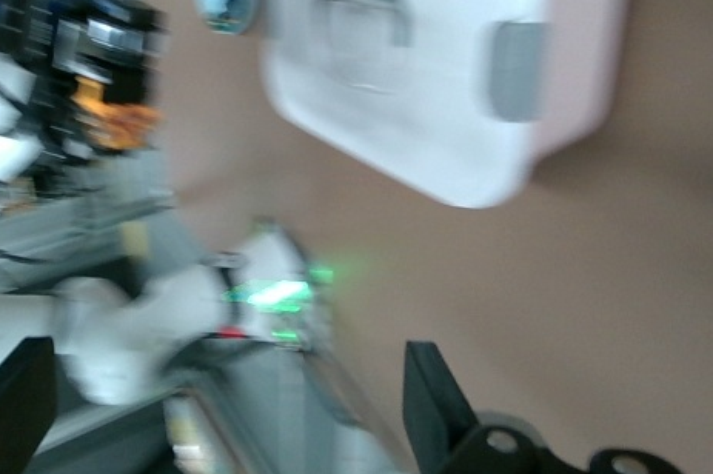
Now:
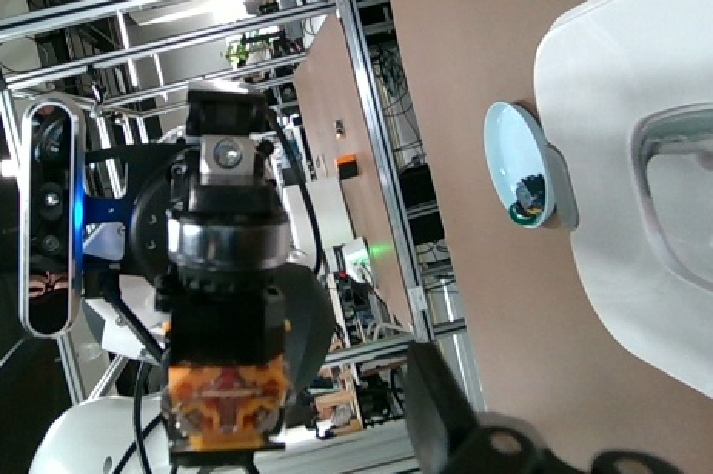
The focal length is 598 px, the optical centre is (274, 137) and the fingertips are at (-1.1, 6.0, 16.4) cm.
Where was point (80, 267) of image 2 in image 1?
out of view
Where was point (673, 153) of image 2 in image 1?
[347, 1]
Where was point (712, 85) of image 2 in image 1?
out of view
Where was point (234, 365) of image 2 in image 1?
[109, 104]
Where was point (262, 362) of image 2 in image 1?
[127, 103]
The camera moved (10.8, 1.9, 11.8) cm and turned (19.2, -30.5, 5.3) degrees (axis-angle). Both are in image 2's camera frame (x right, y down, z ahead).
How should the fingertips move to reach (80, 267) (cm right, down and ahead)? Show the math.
Match in image 1: out of view, so can't triangulate
Depth ≈ 30.3 cm
Right of the camera = (x − centre x) × depth ÷ focal length = (80 − 274) × 30.3 ÷ 598 = -9.8 cm
Down from the camera = (y − centre y) × depth ÷ focal length = (267 − 137) × 30.3 ÷ 598 = 6.6 cm
From the fingertips = (right, down, depth) − fingertips = (-9.8, 6.6, 30.3) − (-1.1, 6.0, 16.4) = (-8.7, 0.6, 13.9) cm
If I closed now, would that point be between the fingertips? no
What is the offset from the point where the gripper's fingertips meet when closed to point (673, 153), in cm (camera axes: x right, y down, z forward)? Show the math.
Match in image 1: (347, 1)
Lens distortion: too large to triangulate
Depth ≈ 30.8 cm
Right of the camera ≈ 20.8 cm
Down from the camera ≈ 0.8 cm
From the fingertips = (right, down, depth) − fingertips = (20.8, 0.8, 30.8) − (-1.1, 6.0, 16.4) = (21.9, -5.2, 14.4) cm
If I closed now, would that point be between the fingertips? no
